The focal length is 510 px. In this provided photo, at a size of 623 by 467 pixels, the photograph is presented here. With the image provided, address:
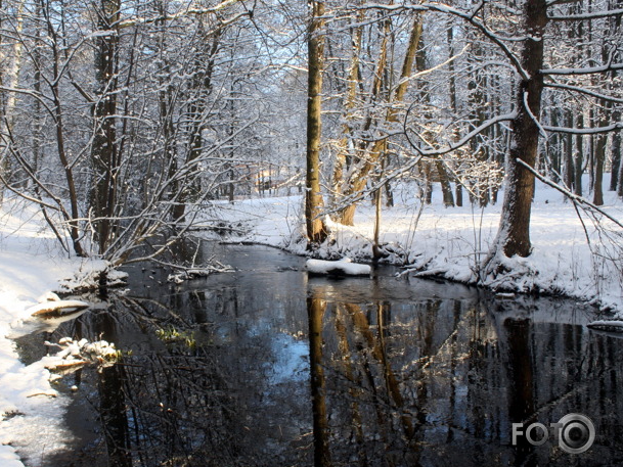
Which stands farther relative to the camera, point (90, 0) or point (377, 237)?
point (377, 237)

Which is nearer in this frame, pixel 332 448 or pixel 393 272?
pixel 332 448

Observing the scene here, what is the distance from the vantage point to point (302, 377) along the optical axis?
6310mm

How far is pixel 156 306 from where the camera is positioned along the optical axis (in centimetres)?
988

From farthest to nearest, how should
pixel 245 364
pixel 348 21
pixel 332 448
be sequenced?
1. pixel 348 21
2. pixel 245 364
3. pixel 332 448

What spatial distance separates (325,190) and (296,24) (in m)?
11.9

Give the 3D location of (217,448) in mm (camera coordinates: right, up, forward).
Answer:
(-871, -1985, 4649)

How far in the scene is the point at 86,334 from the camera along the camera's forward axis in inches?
315

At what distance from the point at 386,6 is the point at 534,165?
4421 mm

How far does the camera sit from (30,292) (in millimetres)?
9170

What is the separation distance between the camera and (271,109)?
18538 millimetres

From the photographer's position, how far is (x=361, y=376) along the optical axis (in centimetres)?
632

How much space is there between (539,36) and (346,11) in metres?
3.96

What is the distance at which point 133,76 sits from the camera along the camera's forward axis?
11941mm

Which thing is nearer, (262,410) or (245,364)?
(262,410)

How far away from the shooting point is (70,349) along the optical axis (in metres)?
6.92

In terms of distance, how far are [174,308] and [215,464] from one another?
575cm

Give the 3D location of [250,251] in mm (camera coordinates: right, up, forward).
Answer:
(-2133, -638, 17467)

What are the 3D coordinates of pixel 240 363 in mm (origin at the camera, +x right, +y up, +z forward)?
(-952, -1748, 6780)

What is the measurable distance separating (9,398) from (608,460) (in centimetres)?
595

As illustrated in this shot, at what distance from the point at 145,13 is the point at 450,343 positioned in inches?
364

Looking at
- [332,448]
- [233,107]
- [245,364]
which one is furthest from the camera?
[233,107]

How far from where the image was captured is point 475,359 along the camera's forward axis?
6990mm
